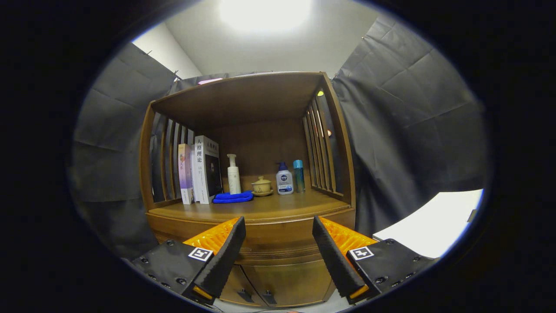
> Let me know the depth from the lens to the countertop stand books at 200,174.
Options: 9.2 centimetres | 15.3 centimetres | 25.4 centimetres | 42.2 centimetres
42.2 centimetres
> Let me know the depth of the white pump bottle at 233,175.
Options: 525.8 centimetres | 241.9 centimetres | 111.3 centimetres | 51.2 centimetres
51.2 centimetres
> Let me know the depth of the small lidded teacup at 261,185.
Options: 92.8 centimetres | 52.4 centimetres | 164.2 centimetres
52.4 centimetres
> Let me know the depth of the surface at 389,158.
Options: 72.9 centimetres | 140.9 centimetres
72.9 centimetres
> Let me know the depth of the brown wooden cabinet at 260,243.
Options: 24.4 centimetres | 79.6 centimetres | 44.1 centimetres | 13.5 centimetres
24.4 centimetres
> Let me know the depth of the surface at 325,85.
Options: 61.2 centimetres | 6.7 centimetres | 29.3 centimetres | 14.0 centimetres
29.3 centimetres
